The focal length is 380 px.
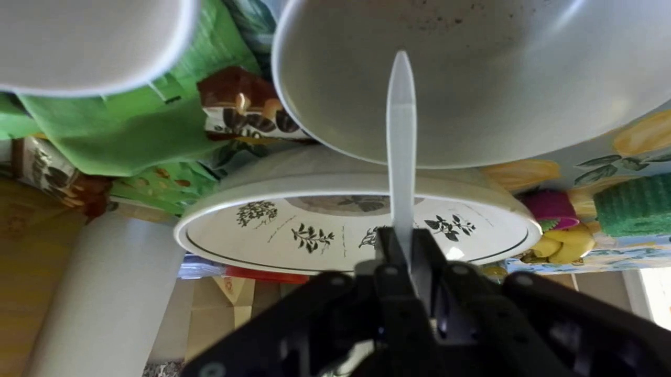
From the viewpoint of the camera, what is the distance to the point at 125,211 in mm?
429

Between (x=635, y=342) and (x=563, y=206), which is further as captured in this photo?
(x=563, y=206)

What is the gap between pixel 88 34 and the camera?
18.0cm

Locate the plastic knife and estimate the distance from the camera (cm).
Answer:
(402, 136), 14.2 cm

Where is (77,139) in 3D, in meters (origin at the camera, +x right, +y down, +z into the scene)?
(-0.157, -0.030, 0.233)

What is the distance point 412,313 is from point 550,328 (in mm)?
48

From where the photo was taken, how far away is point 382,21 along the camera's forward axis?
0.617 feet

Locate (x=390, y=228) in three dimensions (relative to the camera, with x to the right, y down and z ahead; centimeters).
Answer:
(2.2, 1.6, 15.8)

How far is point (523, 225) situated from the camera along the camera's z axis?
0.31 m

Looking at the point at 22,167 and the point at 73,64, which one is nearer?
the point at 73,64

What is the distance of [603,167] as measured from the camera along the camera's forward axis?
35.5 cm

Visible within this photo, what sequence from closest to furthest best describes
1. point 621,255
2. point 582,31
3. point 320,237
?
point 582,31, point 320,237, point 621,255

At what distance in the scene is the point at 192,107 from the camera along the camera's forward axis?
239 mm

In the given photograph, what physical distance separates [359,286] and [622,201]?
37.9 centimetres

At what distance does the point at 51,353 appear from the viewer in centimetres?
37.9

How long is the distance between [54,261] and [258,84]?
0.32 metres

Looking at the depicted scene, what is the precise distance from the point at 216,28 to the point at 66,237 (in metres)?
0.32

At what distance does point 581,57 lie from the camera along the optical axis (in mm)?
170
